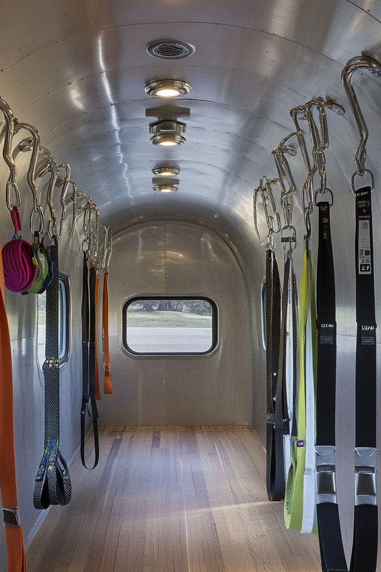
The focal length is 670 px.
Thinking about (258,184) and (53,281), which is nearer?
(53,281)

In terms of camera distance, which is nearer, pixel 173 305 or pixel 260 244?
pixel 260 244

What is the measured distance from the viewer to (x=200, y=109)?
3.76 metres

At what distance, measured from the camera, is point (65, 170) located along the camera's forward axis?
14.5 ft

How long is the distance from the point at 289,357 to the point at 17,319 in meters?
2.13

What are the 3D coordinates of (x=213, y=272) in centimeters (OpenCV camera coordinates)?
(28, -17, 835)

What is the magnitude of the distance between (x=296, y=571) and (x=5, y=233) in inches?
98.4

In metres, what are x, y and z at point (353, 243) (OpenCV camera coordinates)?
(0.83, -0.22, 3.49)

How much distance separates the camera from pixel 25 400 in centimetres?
420

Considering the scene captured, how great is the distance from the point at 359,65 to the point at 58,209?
10.2 ft

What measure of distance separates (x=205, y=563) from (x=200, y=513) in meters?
0.93

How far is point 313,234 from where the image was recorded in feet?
14.5

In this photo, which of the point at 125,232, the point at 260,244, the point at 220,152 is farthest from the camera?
the point at 125,232

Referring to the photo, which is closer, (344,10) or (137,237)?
(344,10)

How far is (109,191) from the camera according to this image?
6115 millimetres

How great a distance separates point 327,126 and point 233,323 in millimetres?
5374

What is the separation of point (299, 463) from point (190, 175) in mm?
3264

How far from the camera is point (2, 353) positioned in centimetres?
204

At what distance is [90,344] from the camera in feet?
14.9

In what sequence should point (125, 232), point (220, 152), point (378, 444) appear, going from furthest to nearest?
point (125, 232), point (220, 152), point (378, 444)

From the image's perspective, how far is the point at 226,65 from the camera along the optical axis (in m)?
3.00

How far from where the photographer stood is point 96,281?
16.9 ft

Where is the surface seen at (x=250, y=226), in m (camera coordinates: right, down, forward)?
(0.57, -0.56, 6.49)
